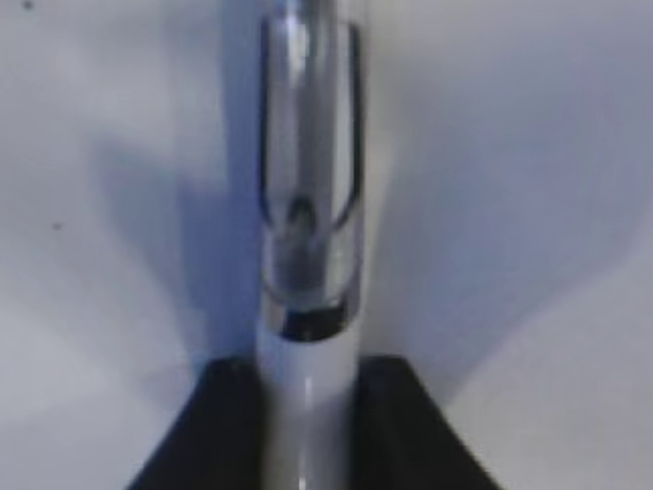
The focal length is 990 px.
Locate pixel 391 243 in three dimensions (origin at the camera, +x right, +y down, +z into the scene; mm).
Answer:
(7, 0, 113)

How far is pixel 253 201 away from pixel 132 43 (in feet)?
0.071

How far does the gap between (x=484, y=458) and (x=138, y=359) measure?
0.144 feet

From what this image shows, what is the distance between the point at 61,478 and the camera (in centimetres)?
12.8

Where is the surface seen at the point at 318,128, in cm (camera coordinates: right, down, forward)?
(-0.1, -1.2, 10.0)

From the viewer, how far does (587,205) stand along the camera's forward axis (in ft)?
0.360

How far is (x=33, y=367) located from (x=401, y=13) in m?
0.061

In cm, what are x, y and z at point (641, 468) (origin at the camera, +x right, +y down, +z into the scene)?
(3.8, 2.7, 12.4)

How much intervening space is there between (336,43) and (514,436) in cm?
5.4

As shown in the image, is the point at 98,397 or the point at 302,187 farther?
the point at 98,397

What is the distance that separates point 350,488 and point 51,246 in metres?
0.044

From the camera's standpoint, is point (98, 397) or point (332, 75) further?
point (98, 397)

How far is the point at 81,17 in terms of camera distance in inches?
4.06

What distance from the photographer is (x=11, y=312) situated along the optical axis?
0.388 feet

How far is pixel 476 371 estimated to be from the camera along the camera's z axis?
4.68 inches

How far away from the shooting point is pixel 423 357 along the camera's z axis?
0.389 ft

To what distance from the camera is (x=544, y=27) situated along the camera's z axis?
0.334 ft

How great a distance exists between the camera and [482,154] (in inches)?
4.24

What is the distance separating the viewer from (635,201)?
109mm

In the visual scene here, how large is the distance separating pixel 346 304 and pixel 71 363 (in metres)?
0.036
